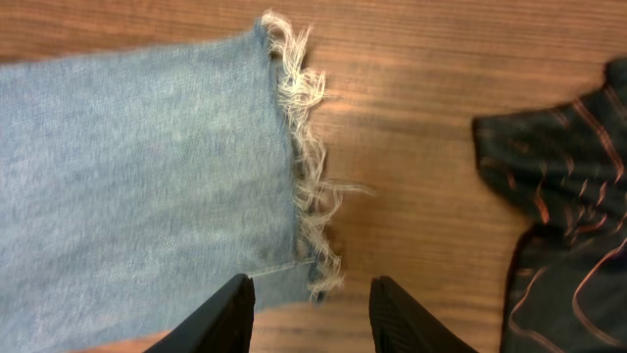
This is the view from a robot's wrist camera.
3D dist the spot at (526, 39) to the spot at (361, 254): 12.8 centimetres.
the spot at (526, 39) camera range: 14.6 centimetres.
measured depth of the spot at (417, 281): 15.8 centimetres.
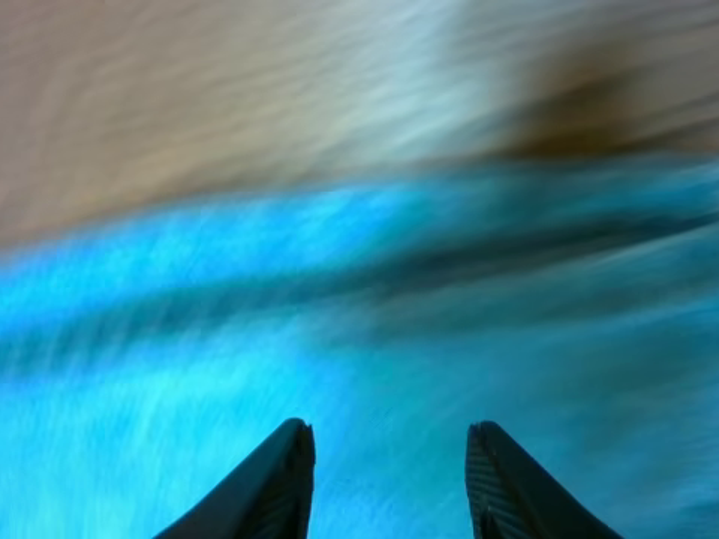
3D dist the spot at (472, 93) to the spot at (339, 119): 3.5 centimetres.
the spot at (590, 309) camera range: 13.0 centimetres.
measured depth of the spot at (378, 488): 17.9 centimetres.
